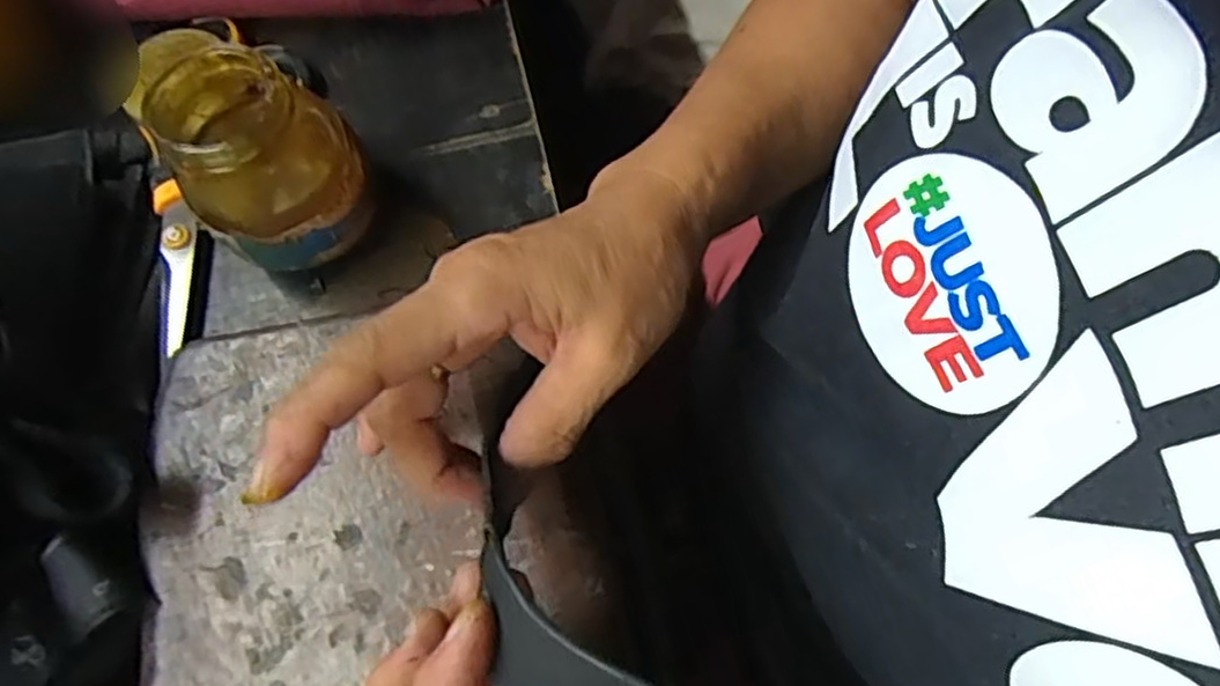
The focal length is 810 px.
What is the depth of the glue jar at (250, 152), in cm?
33.7
